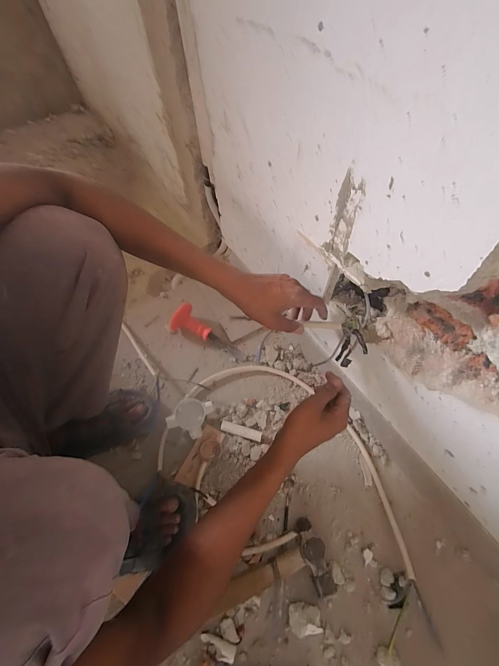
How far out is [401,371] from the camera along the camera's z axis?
40.9 cm

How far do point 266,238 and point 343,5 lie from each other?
0.330 meters

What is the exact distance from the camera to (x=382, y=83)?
0.778 feet

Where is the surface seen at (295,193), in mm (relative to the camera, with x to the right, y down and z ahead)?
(65, -197, 400)

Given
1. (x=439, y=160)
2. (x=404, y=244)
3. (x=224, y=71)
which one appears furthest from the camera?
(x=224, y=71)

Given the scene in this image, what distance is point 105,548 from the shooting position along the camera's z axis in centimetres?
17.7

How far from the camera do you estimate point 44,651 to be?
155mm

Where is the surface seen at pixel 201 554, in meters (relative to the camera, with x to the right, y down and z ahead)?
(-0.058, 0.268, 0.343)

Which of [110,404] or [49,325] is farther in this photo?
[110,404]

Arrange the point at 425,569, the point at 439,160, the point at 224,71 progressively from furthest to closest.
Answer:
the point at 425,569 → the point at 224,71 → the point at 439,160

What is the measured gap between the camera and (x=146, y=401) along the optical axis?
0.623 meters

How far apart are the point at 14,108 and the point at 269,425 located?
5.535 ft

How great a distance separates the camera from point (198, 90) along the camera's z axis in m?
0.491

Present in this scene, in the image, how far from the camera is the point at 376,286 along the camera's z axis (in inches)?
14.91

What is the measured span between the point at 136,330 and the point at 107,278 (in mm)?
409

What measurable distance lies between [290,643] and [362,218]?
0.655m

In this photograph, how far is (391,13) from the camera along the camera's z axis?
0.204 m

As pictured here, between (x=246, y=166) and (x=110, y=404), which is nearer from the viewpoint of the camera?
(x=246, y=166)

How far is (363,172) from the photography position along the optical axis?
0.293 metres

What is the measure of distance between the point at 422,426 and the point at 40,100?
72.77 inches

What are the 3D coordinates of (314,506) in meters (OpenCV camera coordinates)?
(0.125, 0.333, 0.544)

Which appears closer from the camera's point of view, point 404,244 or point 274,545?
point 404,244

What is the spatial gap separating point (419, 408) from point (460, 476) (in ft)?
0.404
